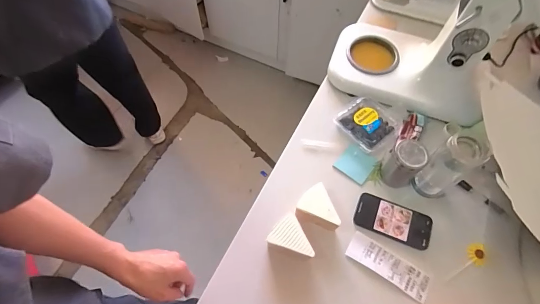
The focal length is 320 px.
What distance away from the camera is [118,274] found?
0.46 m

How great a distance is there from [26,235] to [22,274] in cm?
5.8

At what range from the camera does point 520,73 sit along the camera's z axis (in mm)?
823

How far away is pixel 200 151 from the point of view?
1.61 metres

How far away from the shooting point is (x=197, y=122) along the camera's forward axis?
1681mm

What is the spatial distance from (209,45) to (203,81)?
0.701ft

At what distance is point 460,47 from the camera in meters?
0.66

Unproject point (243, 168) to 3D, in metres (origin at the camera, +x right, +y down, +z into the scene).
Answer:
(-0.135, 0.083, 1.578)

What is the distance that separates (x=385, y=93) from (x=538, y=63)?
46.3 centimetres

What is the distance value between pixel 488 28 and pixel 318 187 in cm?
44.9

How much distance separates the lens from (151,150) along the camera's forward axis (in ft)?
5.19

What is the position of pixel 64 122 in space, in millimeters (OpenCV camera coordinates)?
(-914, -133, 1406)

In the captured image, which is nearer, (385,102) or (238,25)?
(385,102)

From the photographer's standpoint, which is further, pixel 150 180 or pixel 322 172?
pixel 150 180

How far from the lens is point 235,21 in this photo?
5.567ft

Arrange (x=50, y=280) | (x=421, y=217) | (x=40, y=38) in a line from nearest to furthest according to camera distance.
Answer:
(x=50, y=280) < (x=421, y=217) < (x=40, y=38)

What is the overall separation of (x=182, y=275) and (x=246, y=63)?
1.50 metres

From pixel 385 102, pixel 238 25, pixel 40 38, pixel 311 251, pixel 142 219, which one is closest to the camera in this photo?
pixel 311 251

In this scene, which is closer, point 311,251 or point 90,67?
point 311,251

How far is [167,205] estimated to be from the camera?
1.53 metres

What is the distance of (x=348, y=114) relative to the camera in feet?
2.43

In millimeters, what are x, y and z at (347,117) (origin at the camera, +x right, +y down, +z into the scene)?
(180, -82, 740)

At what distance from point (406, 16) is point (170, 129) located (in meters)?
1.19
